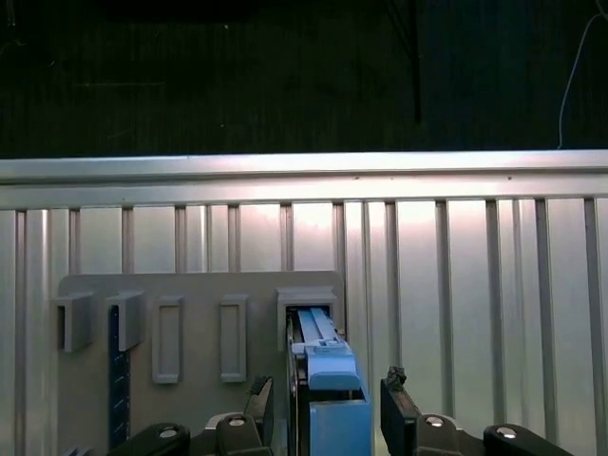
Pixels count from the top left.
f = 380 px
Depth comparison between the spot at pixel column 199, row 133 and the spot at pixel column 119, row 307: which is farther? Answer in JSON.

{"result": "spot at pixel column 199, row 133"}

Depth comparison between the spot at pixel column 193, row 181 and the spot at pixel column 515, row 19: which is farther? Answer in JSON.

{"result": "spot at pixel column 515, row 19"}

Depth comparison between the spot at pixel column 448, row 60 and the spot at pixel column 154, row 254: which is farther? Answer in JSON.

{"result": "spot at pixel column 448, row 60"}

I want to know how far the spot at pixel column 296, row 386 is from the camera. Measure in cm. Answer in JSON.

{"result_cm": 13.4}

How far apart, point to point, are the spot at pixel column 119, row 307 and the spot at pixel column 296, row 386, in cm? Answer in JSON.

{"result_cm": 16.6}

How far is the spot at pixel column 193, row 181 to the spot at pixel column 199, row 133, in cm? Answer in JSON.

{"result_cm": 84.9}

